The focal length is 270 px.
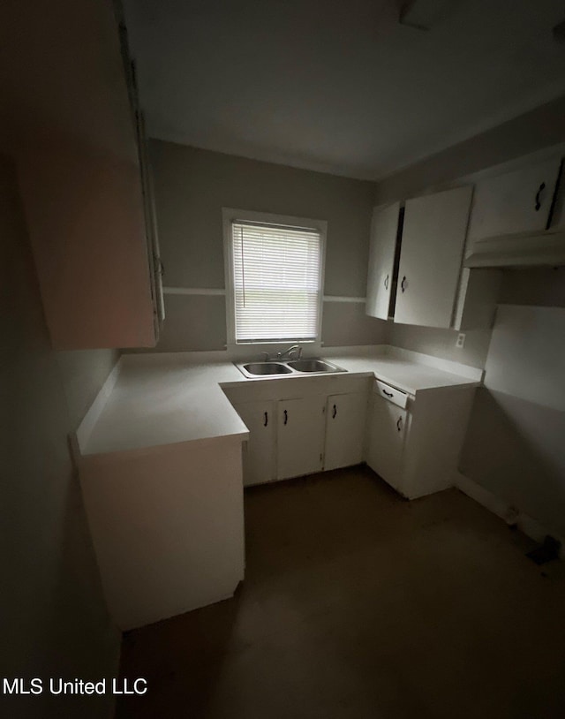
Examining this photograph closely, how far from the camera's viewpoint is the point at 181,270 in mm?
2156

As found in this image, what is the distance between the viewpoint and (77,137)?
755 millimetres

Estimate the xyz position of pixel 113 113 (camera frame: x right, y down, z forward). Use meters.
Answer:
(-0.41, -0.59, 0.66)

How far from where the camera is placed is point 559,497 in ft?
5.39

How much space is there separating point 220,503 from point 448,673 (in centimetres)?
116

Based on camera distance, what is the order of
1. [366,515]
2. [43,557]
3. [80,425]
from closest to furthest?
[43,557] → [80,425] → [366,515]

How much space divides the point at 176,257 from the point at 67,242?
130 centimetres

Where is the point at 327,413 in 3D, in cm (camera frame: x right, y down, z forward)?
(36, 43, 220)

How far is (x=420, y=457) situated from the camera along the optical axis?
6.61 feet

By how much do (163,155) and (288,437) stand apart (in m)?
2.24

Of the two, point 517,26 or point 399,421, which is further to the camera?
point 399,421

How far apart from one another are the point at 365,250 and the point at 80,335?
243cm

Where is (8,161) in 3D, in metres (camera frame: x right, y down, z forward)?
(-0.76, -0.55, 0.77)

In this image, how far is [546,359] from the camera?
5.38 ft

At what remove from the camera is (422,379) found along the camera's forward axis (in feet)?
6.69

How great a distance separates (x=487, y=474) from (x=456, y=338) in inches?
40.2

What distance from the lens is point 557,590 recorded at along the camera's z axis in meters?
1.46

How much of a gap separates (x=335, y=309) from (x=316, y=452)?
1.33 m

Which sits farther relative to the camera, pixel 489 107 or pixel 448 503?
pixel 448 503

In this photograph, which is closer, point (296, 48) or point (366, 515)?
point (296, 48)

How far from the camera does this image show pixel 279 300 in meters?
2.46

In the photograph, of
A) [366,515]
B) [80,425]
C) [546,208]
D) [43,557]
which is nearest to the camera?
[43,557]

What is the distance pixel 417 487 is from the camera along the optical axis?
208 centimetres
